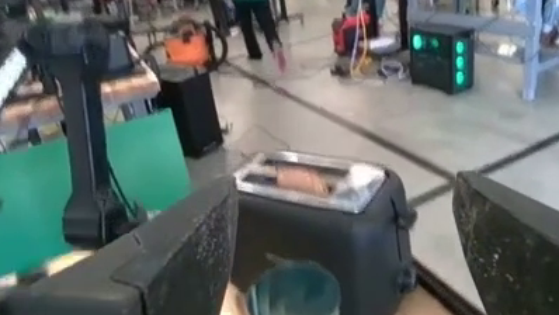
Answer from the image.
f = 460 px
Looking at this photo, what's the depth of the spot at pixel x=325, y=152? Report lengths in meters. 3.11 m
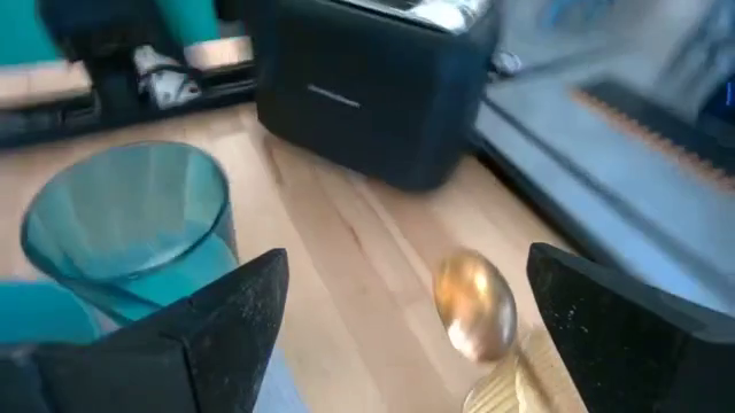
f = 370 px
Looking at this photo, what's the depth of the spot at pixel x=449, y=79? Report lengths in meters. 0.32 m
